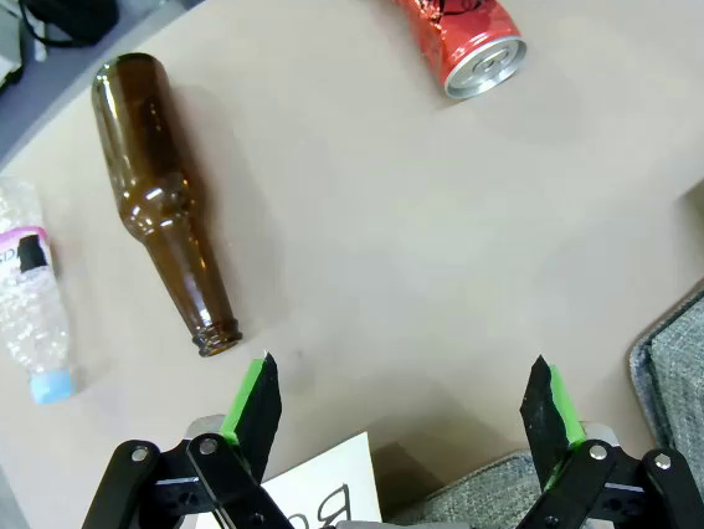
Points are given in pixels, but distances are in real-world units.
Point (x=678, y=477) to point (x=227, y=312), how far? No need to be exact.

Close to 22 centimetres.

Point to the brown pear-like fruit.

I don't see any brown pear-like fruit in this image.

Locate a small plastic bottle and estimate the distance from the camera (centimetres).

(x=24, y=287), 25 centimetres

